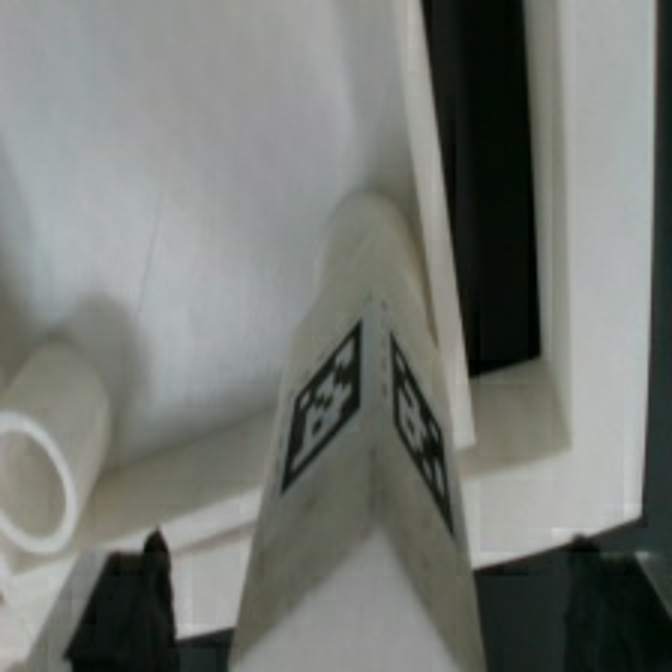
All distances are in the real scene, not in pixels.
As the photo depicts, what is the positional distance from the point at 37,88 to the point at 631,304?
17.5 centimetres

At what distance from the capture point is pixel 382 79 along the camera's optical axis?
0.460ft

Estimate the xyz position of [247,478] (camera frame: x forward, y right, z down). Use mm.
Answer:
(163, -32, 29)

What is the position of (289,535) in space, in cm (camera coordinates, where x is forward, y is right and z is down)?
(8.3, -0.9, 2.0)

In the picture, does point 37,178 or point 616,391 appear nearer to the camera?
point 616,391

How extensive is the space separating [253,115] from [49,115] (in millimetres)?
64

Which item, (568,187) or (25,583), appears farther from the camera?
(25,583)

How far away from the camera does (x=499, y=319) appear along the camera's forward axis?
16.0 centimetres

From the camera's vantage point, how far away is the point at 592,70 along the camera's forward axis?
0.109 meters

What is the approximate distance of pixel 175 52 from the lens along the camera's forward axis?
0.464 feet

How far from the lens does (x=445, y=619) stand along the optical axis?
75 millimetres

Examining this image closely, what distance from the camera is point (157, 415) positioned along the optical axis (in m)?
0.177

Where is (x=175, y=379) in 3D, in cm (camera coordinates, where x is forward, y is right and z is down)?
(17.3, -6.0, 1.0)

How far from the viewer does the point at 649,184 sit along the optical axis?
115 millimetres

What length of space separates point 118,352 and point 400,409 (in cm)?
12.1

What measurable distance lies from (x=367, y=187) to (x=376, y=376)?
0.068 meters

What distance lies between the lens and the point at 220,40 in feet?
0.458

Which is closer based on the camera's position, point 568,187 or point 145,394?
point 568,187

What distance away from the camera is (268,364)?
0.554 feet

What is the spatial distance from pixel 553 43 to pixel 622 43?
0.014 metres

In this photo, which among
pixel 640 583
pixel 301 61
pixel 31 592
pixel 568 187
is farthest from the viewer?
pixel 31 592

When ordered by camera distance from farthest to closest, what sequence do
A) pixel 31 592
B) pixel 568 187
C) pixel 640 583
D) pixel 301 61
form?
pixel 31 592 > pixel 301 61 > pixel 568 187 > pixel 640 583
